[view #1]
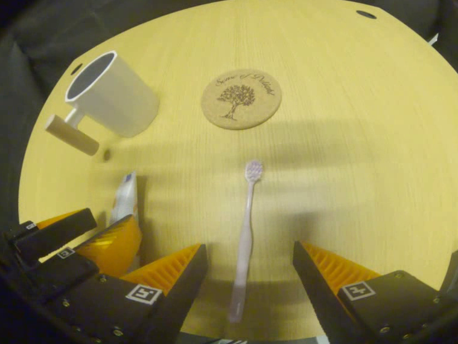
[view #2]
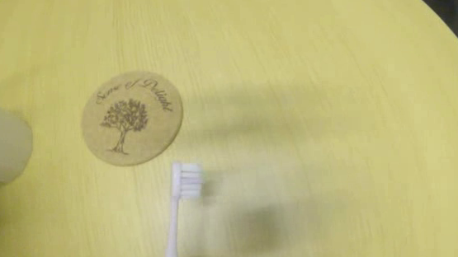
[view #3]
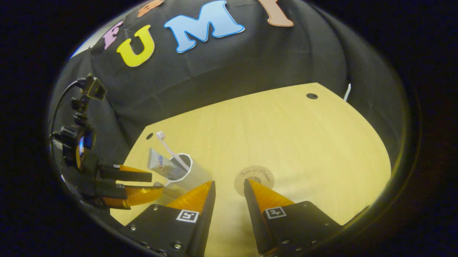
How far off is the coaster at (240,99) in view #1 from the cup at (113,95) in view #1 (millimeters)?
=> ~139 millimetres
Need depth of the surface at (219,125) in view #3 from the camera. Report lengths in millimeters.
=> ~477 millimetres
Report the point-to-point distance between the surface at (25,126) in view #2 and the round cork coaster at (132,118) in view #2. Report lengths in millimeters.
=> ~119 millimetres
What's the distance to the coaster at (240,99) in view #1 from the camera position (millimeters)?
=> ~201 millimetres
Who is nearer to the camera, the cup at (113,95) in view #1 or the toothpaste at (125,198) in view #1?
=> The cup
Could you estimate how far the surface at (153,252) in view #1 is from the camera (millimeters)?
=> ~179 millimetres
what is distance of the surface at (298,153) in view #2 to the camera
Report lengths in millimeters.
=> ~204 millimetres
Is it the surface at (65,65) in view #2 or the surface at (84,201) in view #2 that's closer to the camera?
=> The surface at (84,201) in view #2
